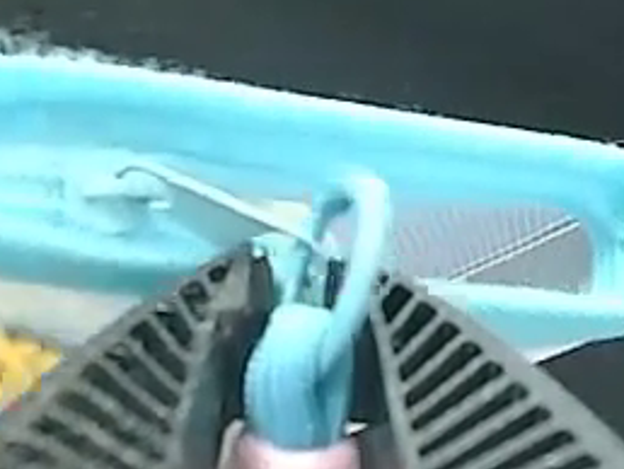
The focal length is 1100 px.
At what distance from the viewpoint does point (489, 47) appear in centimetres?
45.6

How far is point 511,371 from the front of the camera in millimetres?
107

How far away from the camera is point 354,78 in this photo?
0.430 meters

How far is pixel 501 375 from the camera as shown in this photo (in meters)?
0.107

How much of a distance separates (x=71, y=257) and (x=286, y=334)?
54mm

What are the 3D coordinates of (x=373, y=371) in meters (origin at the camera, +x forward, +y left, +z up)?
(0.115, -0.006, -0.014)

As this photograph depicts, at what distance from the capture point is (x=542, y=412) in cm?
10.1

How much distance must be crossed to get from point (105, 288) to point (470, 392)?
0.261 feet

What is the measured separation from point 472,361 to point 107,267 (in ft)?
0.241

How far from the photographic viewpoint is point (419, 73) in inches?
17.29

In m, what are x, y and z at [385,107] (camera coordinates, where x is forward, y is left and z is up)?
(0.426, -0.029, 0.049)

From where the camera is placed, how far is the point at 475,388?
10.6 cm

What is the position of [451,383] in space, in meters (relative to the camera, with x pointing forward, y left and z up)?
(0.106, -0.013, -0.014)

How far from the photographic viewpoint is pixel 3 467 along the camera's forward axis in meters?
0.095

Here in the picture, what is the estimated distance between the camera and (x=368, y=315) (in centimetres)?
12.0
